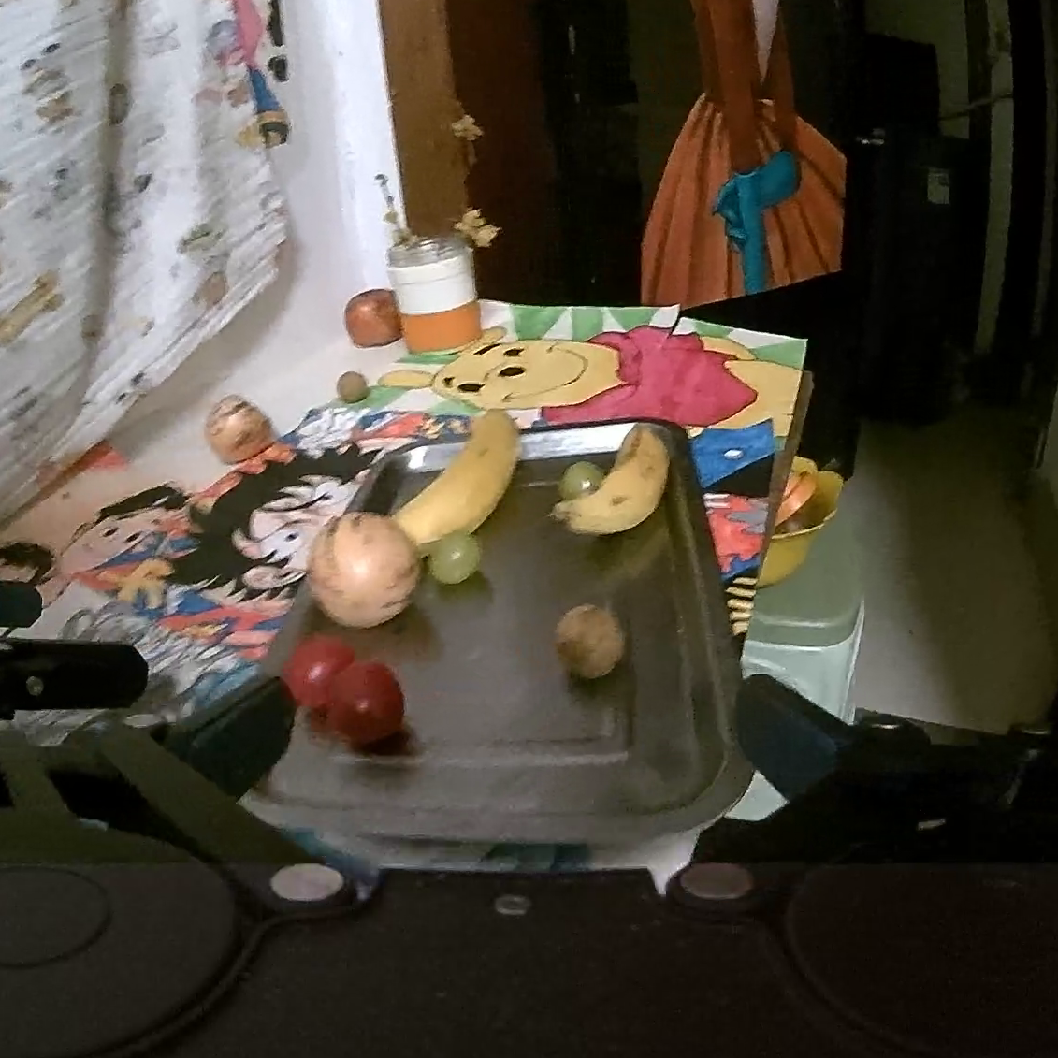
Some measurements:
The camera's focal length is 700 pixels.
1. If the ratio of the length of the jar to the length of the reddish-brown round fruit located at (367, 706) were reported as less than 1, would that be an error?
Yes.
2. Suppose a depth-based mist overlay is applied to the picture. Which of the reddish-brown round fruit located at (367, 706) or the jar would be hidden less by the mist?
The reddish-brown round fruit.
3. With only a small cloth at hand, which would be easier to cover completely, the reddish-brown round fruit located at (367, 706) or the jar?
The reddish-brown round fruit.
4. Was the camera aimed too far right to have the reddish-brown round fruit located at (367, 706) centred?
Yes.
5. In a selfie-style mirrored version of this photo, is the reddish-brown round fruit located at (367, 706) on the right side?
Yes.
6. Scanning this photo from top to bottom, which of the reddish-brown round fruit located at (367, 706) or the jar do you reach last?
The reddish-brown round fruit.
